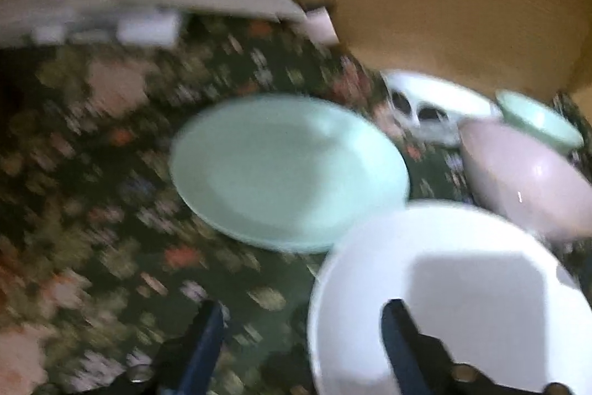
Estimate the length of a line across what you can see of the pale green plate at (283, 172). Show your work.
True span ~ 18.3 cm
Opposite edges: (169, 164), (408, 182)
Apparent span = sqrt((408 - 169)**2 + (182 - 164)**2) = 240 px
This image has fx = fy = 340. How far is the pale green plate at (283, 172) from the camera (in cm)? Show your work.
Depth = focal length * true span / apparent span = 340 * 18.3 / 240 = 25.9 cm
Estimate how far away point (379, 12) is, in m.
0.350
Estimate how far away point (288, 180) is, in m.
0.262
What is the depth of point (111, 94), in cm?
23.5
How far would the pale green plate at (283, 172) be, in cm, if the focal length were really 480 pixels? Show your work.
Depth = focal length * true span / apparent span = 480 * 18.3 / 240 = 36.6 cm
